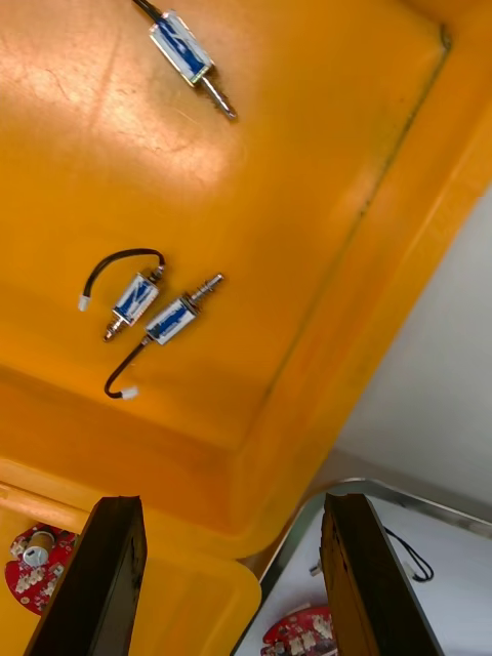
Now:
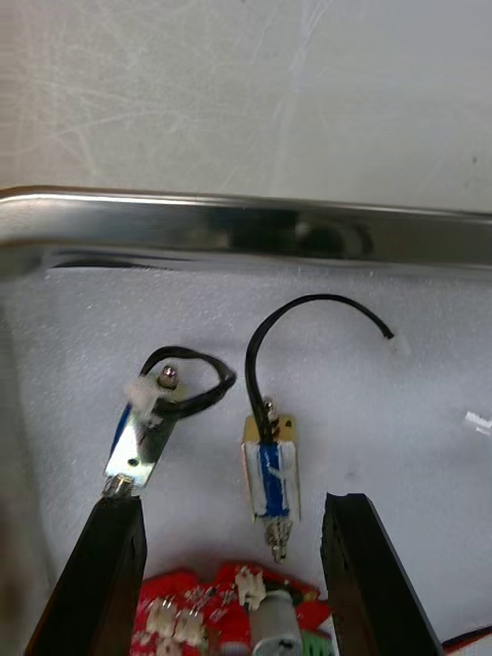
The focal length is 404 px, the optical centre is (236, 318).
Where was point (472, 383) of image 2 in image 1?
[474, 559]
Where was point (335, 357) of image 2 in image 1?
[427, 535]
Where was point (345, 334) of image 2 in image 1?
[435, 528]
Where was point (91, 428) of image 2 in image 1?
[317, 536]
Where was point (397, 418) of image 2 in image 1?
[440, 563]
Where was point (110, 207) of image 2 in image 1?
[398, 493]
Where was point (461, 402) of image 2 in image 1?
[467, 564]
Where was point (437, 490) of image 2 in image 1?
[443, 595]
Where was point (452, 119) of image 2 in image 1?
out of view
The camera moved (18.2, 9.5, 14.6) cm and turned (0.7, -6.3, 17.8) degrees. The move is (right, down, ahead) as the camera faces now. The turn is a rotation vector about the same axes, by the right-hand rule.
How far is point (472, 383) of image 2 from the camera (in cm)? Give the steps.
In image 1: (474, 559)
Lens distortion: small
With the camera's turn undone = (474, 559) rotated by (-0.7, 6.3, -17.8) degrees = (611, 487)
Disparity in x = 611 − 472 = 139 px
Pixels from centre = 611 − 236 = 375 px
Depth = (focal length × move right − pixels from centre × move ahead) / disparity = (404 × 18.2 − 375 × 14.6) / 139 = (7352.8 − 5475) / 139 = 1877.8 / 139 = 13.5 cm
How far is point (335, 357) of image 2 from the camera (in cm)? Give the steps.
In image 1: (427, 535)
Lens distortion: small
With the camera's turn undone = (427, 535) rotated by (-0.7, 6.3, -17.8) degrees = (550, 476)
Disparity in x = 550 − 335 = 215 px
Pixels from centre = 550 − 236 = 314 px
Depth = (focal length × move right − pixels from centre × move ahead) / disparity = (404 × 18.2 − 314 × 14.6) / 215 = (7352.8 − 4584.4) / 215 = 2768.4 / 215 = 12.9 cm
